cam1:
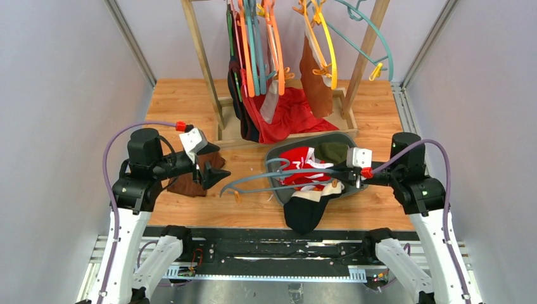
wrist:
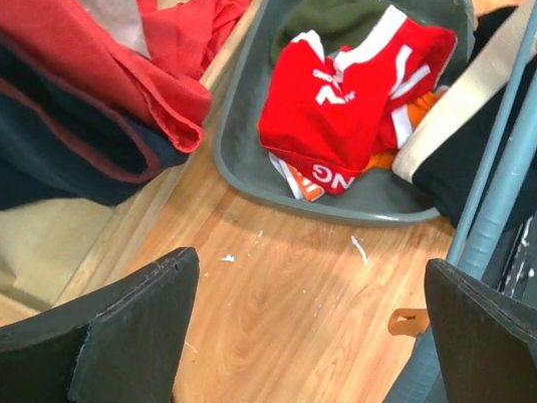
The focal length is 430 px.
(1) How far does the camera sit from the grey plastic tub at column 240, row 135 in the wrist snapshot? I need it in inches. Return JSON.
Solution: {"result_in": 19.8}
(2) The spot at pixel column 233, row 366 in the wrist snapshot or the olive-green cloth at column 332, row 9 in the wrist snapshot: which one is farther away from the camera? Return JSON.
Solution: {"result": "olive-green cloth at column 332, row 9 in the wrist snapshot"}
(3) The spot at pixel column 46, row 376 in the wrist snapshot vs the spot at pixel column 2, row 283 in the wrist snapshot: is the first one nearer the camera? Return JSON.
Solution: {"result": true}
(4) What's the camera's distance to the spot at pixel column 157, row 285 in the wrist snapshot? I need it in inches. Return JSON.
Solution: {"result_in": 4.5}
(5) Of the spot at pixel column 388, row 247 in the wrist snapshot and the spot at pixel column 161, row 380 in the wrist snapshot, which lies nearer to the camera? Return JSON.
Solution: {"result": "spot at pixel column 161, row 380 in the wrist snapshot"}
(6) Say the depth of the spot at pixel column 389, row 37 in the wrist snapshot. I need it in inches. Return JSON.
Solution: {"result_in": 17.0}
